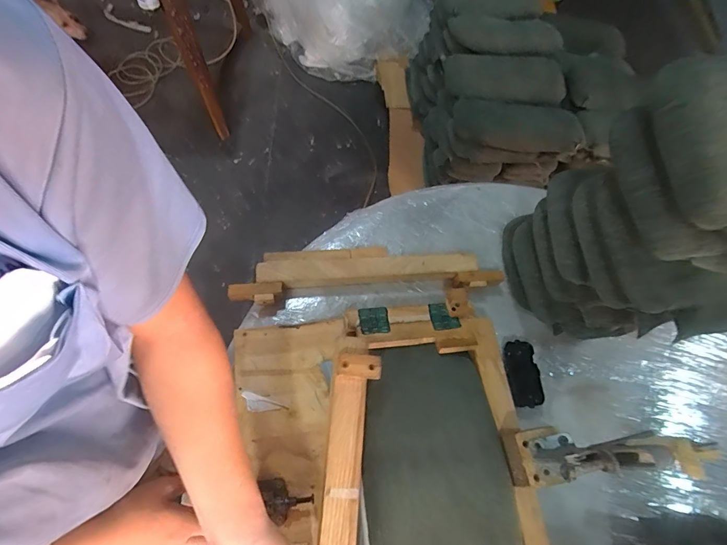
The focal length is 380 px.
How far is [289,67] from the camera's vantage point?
2140mm

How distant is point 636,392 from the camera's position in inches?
27.09

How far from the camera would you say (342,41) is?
2007 millimetres

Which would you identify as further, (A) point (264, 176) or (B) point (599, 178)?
(A) point (264, 176)

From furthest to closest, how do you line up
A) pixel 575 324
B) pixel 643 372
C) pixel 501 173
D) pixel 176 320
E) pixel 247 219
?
1. pixel 247 219
2. pixel 501 173
3. pixel 643 372
4. pixel 575 324
5. pixel 176 320

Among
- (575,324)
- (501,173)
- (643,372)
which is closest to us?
(575,324)

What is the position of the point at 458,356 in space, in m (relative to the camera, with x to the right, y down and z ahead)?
(0.151, 0.134, 0.603)

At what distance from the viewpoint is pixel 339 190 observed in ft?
5.751

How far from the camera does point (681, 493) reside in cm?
62.8

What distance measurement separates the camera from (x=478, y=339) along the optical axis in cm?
61.3

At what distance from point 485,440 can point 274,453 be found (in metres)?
0.308

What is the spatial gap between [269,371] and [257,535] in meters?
0.249

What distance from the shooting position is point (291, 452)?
56.4 centimetres

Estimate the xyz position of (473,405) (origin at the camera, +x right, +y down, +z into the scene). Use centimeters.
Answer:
(15.8, 19.2, 54.8)

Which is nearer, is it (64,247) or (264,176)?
(64,247)

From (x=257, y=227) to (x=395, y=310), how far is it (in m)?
1.170

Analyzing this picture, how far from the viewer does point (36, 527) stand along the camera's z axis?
269 mm

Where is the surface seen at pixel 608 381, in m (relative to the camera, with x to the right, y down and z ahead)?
(0.443, 0.197, 0.686)

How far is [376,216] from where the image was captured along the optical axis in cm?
78.0

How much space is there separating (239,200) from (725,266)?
160.8cm

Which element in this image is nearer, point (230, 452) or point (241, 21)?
point (230, 452)

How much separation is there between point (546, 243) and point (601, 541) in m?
0.471

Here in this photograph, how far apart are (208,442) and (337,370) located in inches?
7.44
